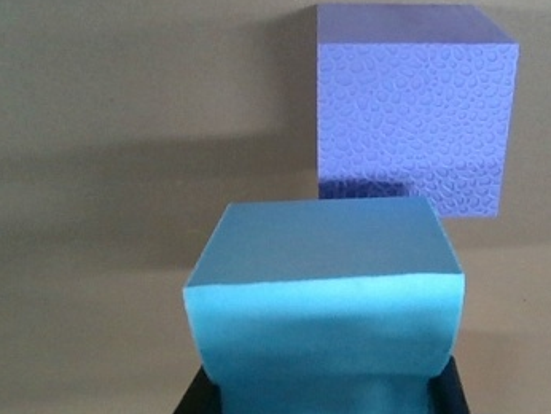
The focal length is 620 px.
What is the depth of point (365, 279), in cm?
13.6
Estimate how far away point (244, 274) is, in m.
0.14
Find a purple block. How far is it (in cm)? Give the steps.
Position in the image: (416, 105)
Edge pixels: (315, 108), (511, 112)
Size in the image = sqrt((511 - 315)**2 + (112 - 108)**2) = 196 px
Real size ~ 6.0 cm
Distance = focal length * real size / size in the image = 620 * 6.0 / 196 = 19.0 cm
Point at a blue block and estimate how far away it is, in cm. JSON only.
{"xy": [322, 317], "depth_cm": 13.9}
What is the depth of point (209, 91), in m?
0.25
